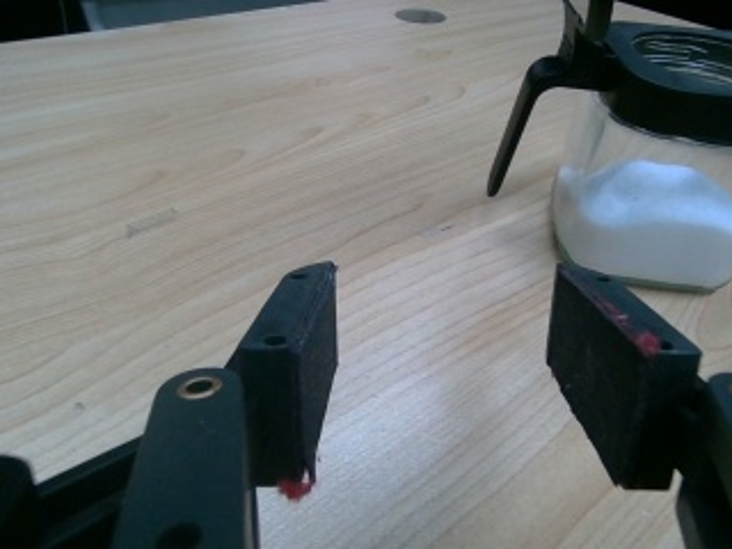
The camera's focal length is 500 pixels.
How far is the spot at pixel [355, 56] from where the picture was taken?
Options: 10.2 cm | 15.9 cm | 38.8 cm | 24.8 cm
38.8 cm
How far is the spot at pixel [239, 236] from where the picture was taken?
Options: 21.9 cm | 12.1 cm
21.9 cm
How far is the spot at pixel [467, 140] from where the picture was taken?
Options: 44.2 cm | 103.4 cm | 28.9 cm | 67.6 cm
28.9 cm
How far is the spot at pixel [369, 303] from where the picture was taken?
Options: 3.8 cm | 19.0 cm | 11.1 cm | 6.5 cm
19.0 cm
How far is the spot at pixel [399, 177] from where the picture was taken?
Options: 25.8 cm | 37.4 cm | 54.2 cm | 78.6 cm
25.8 cm
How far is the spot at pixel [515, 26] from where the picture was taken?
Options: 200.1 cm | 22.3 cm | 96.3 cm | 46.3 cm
46.3 cm
